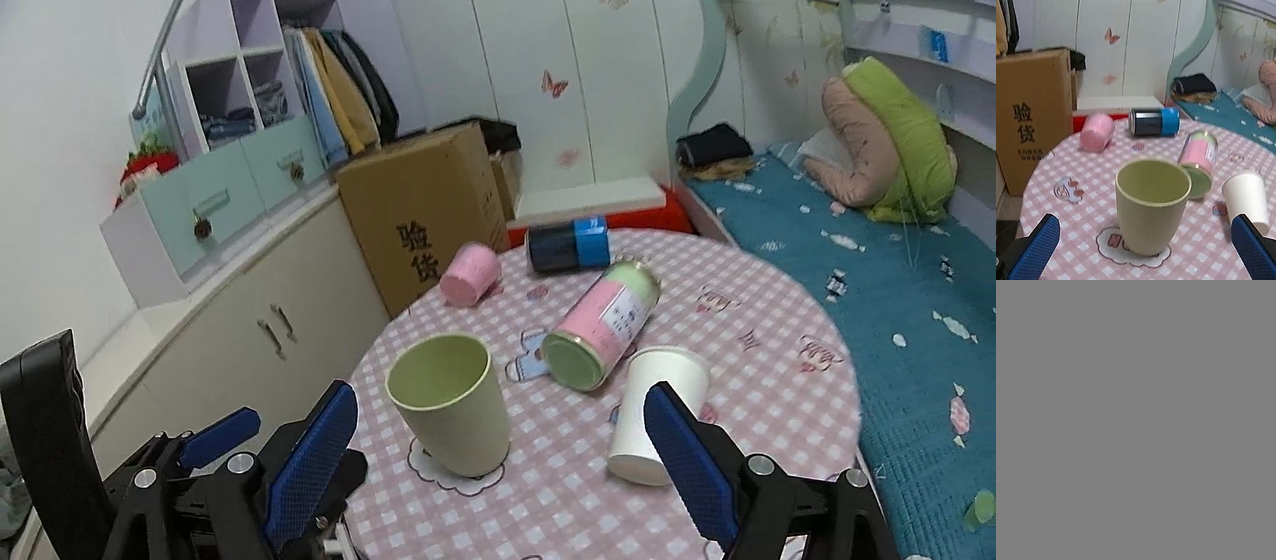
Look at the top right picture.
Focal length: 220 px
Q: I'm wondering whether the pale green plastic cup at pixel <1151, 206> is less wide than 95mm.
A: yes
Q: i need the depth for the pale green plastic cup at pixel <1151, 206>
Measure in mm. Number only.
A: 195
